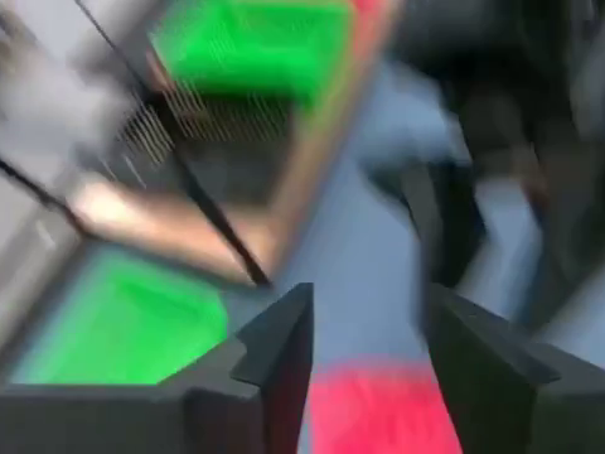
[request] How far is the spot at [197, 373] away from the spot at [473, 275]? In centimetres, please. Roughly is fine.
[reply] 16
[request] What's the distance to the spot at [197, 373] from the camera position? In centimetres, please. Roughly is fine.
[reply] 6
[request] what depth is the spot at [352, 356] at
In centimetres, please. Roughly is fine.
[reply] 32
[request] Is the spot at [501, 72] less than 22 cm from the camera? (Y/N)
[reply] Y
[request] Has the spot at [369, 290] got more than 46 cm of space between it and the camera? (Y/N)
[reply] N
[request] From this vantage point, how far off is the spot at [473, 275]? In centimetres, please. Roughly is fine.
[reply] 19
